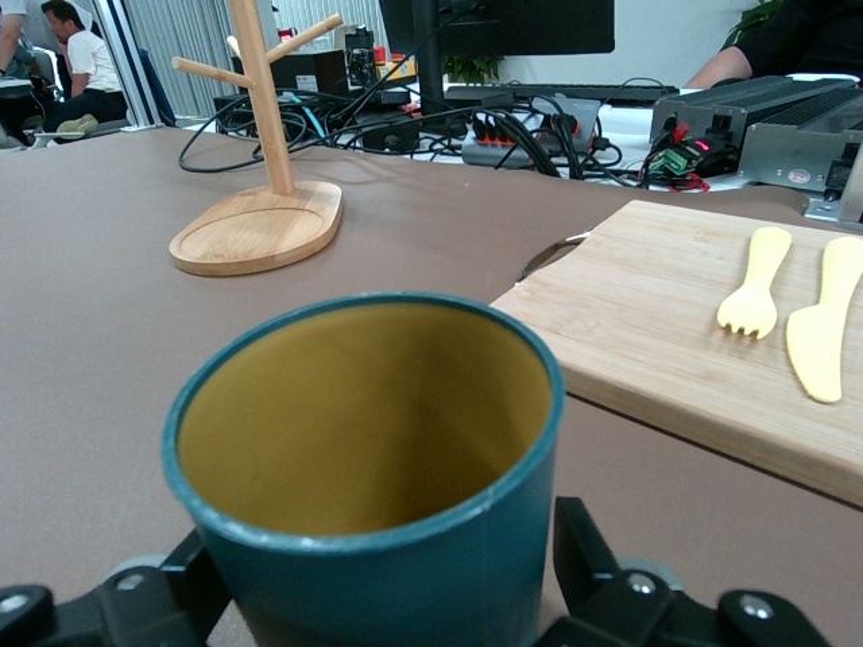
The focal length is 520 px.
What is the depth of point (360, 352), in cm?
15.0
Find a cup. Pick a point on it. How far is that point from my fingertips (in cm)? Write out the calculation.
Where the fingertips would meet: pixel (402, 526), depth ≈ 16.4 cm
Cup: pixel (358, 454), depth ≈ 16.8 cm
Forward = object depth - fingertip depth = 16.8 - 16.4 = 0.4 cm
Right of the fingertips ≈ -1.5 cm
Down from the fingertips ≈ -2.2 cm
Straight-line distance = √(forward² + right² + down²) = √(0.4² + (-1.5)² + (-2.2)²) = 2.7 cm
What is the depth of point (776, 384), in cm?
22.2
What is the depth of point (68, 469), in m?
0.230
